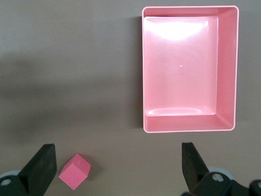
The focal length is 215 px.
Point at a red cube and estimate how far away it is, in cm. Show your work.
Position in the image: (75, 170)
Endpoints: (67, 163), (84, 180)
Size in pixels = √((84 - 67)² + (180 - 163)²) = 24 px
Physical size ≈ 6.8 cm
Depth = focal length × physical size / size in pixels = 215 × 6.8 / 24 = 60.9 cm
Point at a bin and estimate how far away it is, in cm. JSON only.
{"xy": [226, 67], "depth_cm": 59.6}
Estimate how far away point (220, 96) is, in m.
0.635
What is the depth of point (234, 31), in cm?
55.4
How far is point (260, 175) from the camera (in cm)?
68.7
